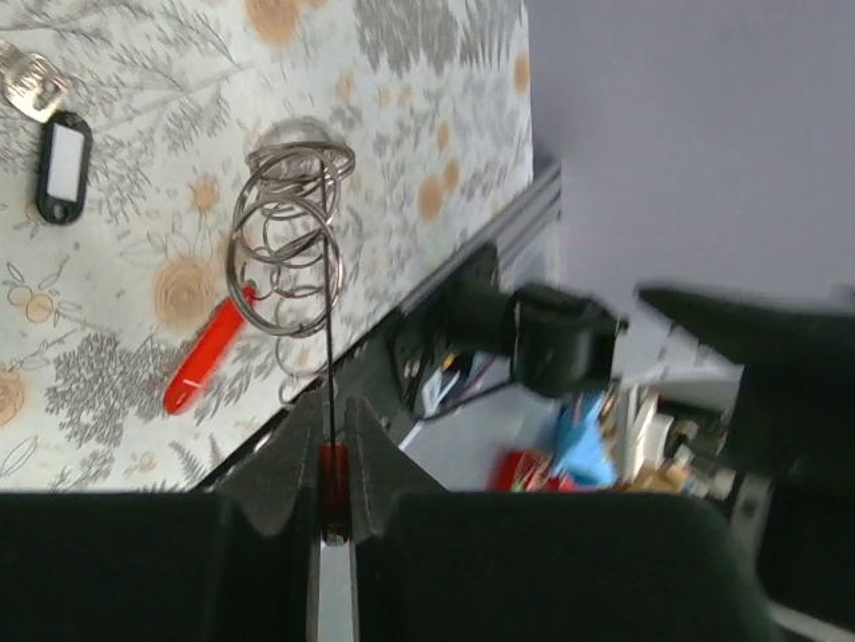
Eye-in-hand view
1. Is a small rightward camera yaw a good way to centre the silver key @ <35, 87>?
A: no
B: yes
A
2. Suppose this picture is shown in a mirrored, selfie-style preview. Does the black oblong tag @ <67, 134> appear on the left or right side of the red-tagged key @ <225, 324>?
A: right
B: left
A
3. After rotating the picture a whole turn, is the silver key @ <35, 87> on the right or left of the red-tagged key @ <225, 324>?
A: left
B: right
A
